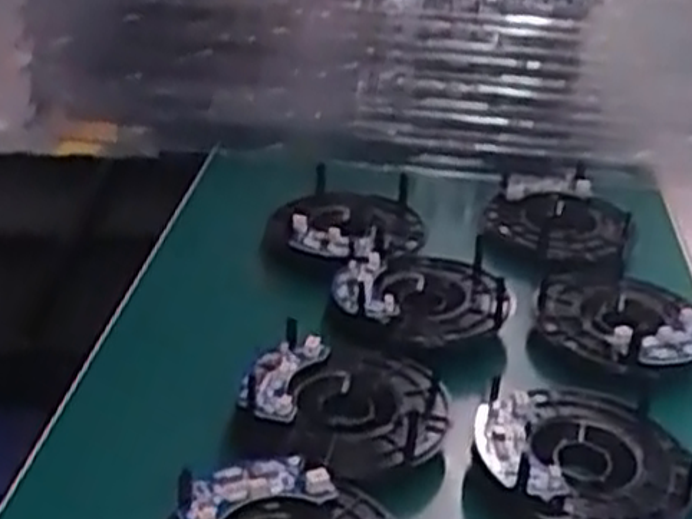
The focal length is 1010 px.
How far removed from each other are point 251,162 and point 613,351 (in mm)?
332

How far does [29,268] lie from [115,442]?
0.956 m

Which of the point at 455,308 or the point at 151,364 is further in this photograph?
the point at 455,308

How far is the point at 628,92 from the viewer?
29.71 inches

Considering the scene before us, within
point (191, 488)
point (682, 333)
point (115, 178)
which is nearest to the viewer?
point (191, 488)

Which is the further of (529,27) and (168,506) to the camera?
(529,27)

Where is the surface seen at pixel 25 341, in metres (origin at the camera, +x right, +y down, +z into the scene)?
(-0.366, 0.094, 1.164)

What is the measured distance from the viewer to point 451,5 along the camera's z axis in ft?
2.389

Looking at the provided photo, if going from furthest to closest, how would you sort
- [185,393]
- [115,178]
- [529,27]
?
[115,178]
[529,27]
[185,393]

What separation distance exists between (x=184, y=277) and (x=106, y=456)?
163mm

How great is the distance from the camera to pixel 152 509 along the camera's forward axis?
1.381 ft

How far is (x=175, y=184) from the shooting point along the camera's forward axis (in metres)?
1.453

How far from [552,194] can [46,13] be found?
40.4 centimetres

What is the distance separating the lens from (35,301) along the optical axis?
4.136 feet

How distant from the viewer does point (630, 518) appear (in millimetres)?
439

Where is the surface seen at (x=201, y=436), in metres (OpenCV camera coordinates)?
(-0.065, 0.079, 0.461)

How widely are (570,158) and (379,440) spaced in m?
0.360

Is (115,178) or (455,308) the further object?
(115,178)

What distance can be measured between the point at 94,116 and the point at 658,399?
1.611 feet

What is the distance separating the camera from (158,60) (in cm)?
78.8

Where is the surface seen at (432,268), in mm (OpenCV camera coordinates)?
(52, 5, 612)

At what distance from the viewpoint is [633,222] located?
67.9cm

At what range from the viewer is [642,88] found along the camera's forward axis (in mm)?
761
